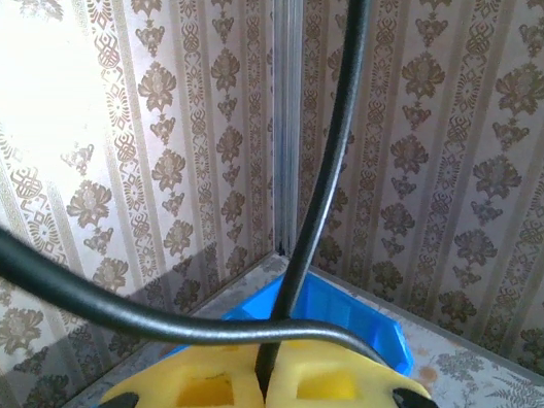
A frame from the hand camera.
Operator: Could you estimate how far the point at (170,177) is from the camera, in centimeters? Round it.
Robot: Depth: 66 cm.
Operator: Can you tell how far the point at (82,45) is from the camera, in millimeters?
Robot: That's 483 mm.
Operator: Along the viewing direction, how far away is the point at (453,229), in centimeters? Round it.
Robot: Looks like 71 cm.
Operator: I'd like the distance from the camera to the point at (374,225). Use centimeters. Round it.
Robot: Roughly 82 cm.
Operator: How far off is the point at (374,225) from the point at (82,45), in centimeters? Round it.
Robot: It's about 60 cm.
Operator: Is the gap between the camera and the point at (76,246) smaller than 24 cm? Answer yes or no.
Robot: no
